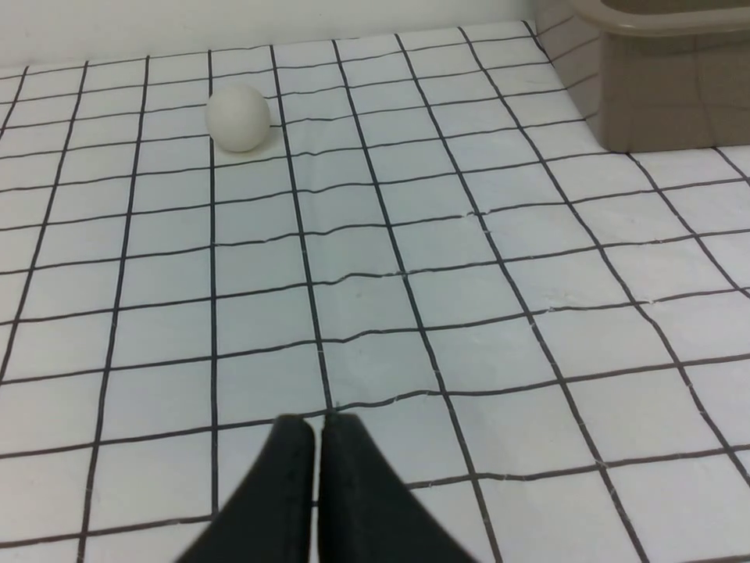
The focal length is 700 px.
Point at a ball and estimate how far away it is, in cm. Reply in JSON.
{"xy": [237, 112], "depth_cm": 42.1}
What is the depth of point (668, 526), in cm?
24.1
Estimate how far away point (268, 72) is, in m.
0.509
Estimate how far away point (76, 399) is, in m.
0.300
